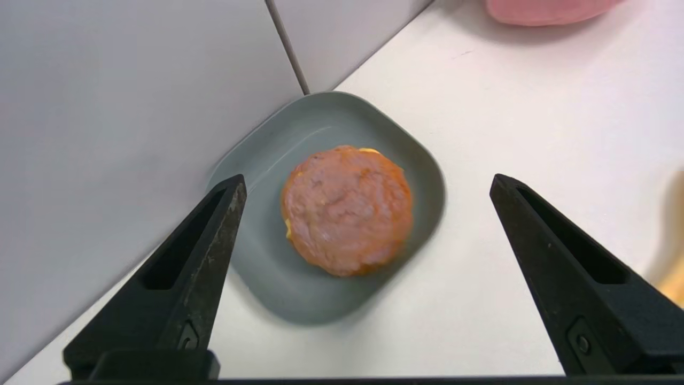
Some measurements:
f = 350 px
Q1. What's the range from the camera to the golden-brown cream puff @ column 347, row 208 (m)? Tell me briefly.
A1. The camera sees the golden-brown cream puff @ column 347, row 208 at a depth of 0.182 m.

Q2. So how far away from us is the grey-blue dish @ column 421, row 160 in this picture (m)? Tell me briefly.
A2. The distance from the camera to the grey-blue dish @ column 421, row 160 is 0.216 m.

Q3. Report the depth value at the spot at pixel column 382, row 45. Give it in m. Tell me briefly.
A3. The depth of the spot at pixel column 382, row 45 is 0.287 m.

